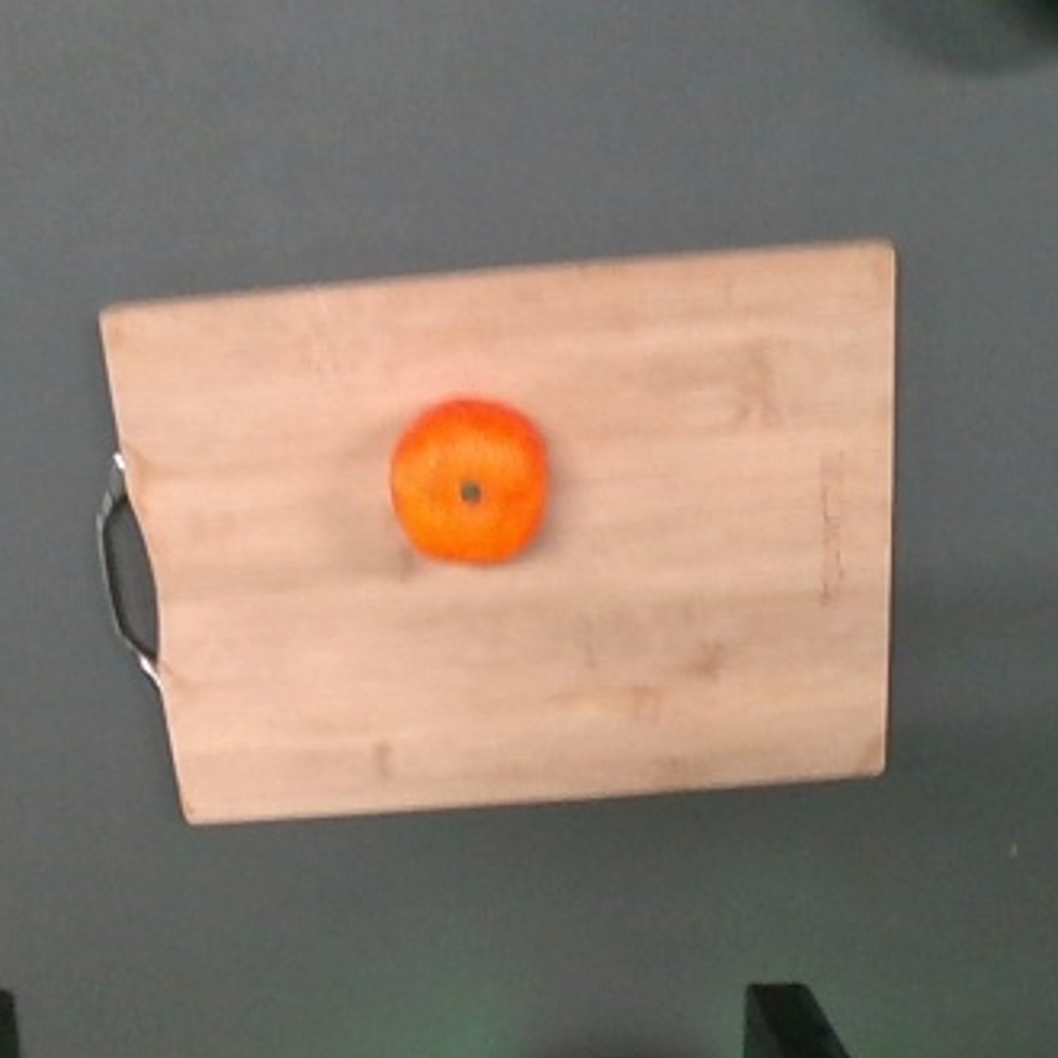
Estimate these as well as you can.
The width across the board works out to 12.8 inches.
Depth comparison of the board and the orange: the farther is the board.
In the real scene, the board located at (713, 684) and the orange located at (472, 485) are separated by 6.3 inches, point to point.
